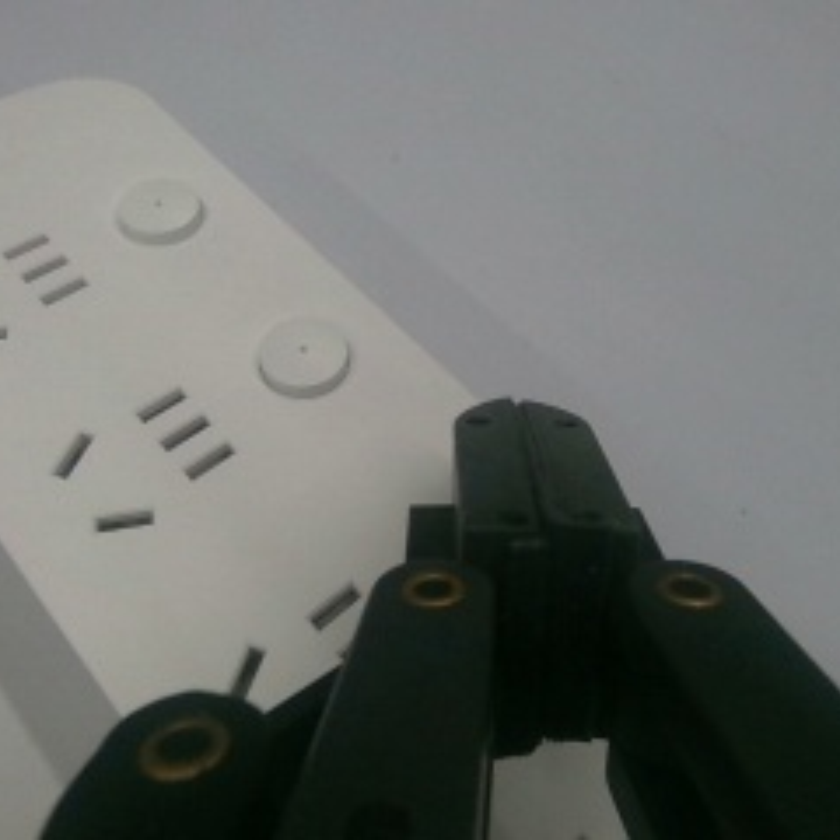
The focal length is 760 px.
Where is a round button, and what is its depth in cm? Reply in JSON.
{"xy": [302, 348], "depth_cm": 12.3}
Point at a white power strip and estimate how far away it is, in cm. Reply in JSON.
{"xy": [155, 439], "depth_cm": 11.2}
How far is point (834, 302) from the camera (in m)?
0.188
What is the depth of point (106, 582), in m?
0.100
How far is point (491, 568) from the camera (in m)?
0.073
